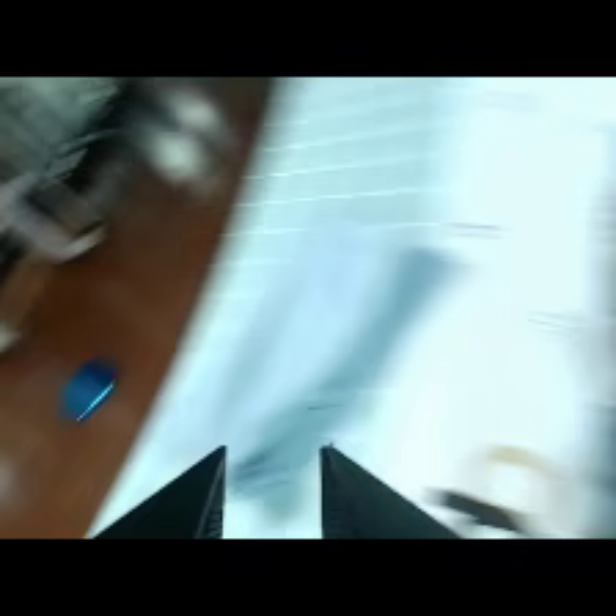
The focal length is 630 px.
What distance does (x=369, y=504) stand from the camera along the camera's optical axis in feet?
0.487

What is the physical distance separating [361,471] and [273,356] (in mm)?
370

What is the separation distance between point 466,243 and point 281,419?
21.0 centimetres

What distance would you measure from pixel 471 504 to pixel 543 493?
0.149 ft

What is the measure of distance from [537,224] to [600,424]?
0.573ft

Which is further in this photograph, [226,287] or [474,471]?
[226,287]

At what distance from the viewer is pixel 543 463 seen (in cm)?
41.9

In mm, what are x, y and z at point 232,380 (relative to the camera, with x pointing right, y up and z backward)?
(-30, -33, -548)

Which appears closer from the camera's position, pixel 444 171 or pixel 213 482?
pixel 213 482

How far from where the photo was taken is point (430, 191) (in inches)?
21.99

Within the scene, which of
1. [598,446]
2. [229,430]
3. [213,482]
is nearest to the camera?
[213,482]

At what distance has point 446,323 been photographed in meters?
0.492

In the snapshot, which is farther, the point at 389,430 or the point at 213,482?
the point at 389,430

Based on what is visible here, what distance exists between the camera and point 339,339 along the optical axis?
0.521 m

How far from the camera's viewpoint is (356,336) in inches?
20.34

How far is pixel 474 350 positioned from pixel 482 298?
0.045m

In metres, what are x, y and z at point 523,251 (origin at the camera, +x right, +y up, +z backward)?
(0.203, 0.072, -0.499)

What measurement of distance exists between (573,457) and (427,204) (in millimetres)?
247

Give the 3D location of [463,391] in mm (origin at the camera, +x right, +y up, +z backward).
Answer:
(144, -36, -463)

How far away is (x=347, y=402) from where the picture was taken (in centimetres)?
49.7

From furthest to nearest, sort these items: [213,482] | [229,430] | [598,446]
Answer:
[229,430]
[598,446]
[213,482]

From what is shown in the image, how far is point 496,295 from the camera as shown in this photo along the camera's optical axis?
0.488 m

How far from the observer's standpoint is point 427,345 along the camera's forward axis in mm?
490
